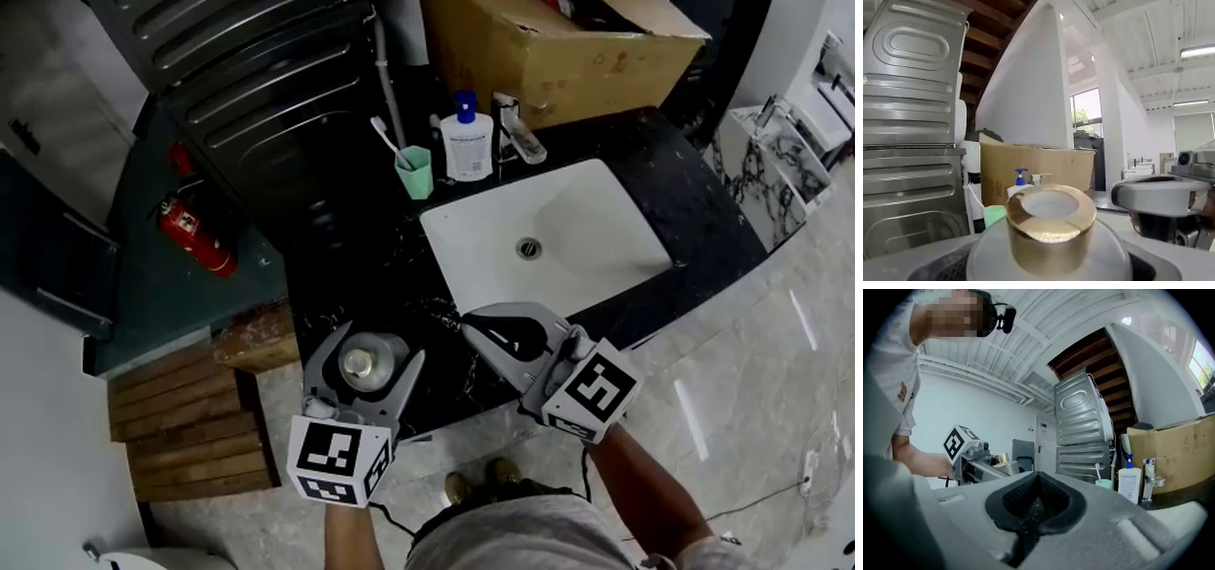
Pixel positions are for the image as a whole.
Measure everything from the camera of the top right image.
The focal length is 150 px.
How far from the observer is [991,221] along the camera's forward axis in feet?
1.193

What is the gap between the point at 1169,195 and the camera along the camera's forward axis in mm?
105

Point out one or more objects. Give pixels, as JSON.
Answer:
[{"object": "bottle", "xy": [1047, 271]}, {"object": "window", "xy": [1084, 115]}]

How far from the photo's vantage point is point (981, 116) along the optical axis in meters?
2.273

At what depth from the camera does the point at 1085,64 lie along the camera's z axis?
317.5 cm

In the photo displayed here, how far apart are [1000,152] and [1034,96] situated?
883 millimetres

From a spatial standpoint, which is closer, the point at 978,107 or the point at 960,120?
the point at 960,120

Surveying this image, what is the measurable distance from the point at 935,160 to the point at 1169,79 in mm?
4829

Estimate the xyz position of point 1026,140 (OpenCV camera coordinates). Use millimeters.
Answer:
(-132, -1, 1525)

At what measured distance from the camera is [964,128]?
71.7cm

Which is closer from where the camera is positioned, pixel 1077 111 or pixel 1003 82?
pixel 1003 82

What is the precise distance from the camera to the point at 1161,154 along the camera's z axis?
16.362ft

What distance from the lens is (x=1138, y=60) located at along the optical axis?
8.505ft

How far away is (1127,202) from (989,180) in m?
0.828

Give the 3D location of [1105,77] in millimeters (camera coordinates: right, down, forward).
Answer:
(866, -858, 1827)

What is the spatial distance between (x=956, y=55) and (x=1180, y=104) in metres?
6.587

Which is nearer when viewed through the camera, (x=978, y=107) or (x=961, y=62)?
(x=961, y=62)

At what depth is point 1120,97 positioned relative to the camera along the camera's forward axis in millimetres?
1773
